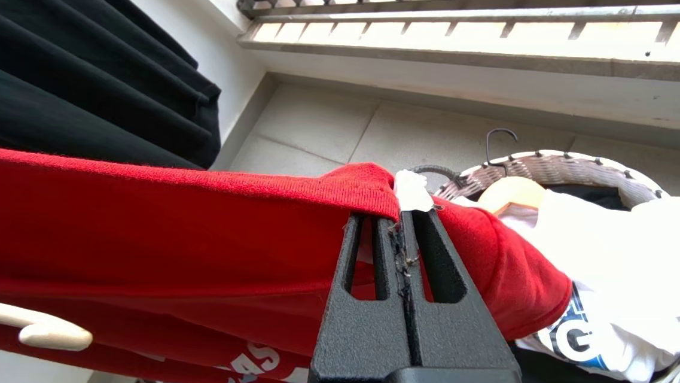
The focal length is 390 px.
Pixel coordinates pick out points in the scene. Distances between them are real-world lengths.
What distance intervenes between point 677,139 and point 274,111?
4.331ft

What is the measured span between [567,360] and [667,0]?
0.543m

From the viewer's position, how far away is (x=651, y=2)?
0.569m

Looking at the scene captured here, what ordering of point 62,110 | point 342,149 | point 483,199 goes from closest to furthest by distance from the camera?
point 62,110
point 483,199
point 342,149

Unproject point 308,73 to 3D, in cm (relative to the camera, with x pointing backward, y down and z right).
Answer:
(-140.8, -42.5, -11.1)

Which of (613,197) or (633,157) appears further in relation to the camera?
(633,157)

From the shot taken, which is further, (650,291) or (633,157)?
(633,157)

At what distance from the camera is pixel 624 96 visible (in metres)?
0.676

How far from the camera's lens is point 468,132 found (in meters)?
1.039

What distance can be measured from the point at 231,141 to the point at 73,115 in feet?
3.741

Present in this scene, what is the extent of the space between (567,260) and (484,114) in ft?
2.036

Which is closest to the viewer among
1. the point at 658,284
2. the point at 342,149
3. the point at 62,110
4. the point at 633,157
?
the point at 658,284

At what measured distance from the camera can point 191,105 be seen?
0.703m

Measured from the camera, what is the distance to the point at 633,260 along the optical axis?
420mm

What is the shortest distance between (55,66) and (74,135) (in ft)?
0.334

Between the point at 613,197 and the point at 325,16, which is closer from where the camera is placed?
the point at 613,197

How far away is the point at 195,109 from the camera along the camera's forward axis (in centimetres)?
70.8

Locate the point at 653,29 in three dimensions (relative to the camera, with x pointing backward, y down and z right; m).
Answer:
(-0.585, -0.253, 0.491)

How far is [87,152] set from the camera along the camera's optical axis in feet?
1.599

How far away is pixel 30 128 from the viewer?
44.5cm

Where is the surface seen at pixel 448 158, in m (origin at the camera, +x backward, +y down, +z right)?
(-1.043, -0.089, 0.295)

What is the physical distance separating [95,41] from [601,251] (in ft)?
2.433

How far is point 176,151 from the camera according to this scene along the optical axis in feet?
2.165
